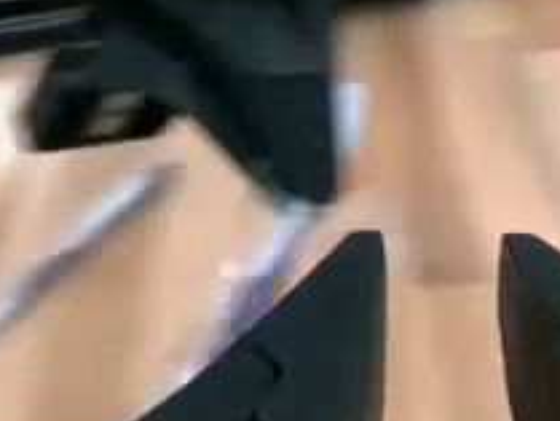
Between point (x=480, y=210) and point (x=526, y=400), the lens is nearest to point (x=526, y=400).
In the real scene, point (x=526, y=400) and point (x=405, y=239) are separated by 34.1 centimeters, point to point.
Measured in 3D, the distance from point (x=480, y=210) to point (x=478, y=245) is 2.4 centimeters.
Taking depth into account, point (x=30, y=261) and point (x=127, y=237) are 5.0 centimeters apart.
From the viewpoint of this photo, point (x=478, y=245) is 41.8 centimeters away.
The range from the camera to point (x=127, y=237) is 47.4 centimeters.
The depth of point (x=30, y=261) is 47.3 centimeters.
